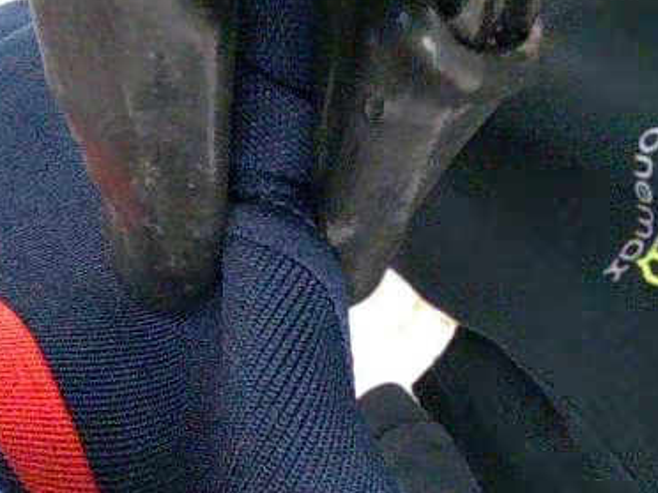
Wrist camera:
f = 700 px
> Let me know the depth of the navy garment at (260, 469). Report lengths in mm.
~78 mm
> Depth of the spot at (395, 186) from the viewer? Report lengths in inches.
~3.0 in
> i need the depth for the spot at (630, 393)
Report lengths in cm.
~26.8 cm
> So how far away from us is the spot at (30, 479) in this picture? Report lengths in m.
~0.082 m
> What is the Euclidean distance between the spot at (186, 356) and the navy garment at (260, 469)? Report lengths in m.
~0.019 m
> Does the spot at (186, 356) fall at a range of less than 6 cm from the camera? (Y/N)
N
